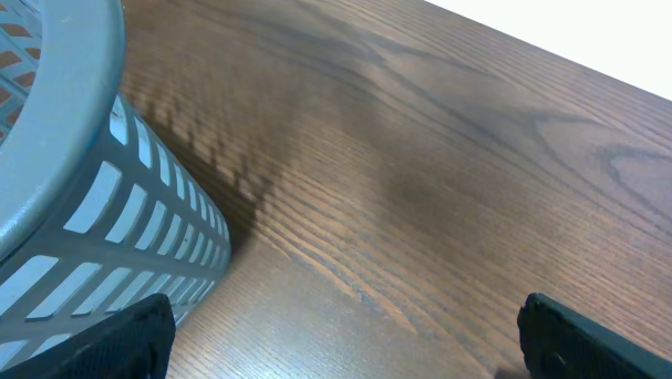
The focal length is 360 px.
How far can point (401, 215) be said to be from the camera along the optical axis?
35.9 centimetres

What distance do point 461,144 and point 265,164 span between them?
210mm

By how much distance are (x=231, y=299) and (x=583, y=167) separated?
37.7 centimetres

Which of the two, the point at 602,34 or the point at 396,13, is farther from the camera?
the point at 396,13

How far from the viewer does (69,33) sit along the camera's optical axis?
0.375 feet

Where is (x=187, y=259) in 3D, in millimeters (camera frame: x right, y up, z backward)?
(-93, -44, -227)

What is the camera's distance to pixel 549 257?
33.7cm

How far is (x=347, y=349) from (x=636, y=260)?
0.284 meters

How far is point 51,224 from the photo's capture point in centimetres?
11.6

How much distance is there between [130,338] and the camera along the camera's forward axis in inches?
3.20

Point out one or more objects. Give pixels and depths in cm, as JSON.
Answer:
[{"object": "basket", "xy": [52, 154], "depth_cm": 10.1}]

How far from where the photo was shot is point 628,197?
0.351 meters

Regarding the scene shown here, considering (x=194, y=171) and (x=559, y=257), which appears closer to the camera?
(x=559, y=257)

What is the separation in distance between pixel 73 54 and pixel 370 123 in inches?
12.18

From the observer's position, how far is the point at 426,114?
1.295 ft

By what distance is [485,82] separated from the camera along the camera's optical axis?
1.324 feet

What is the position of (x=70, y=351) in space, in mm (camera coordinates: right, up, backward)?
(-50, -30, -67)
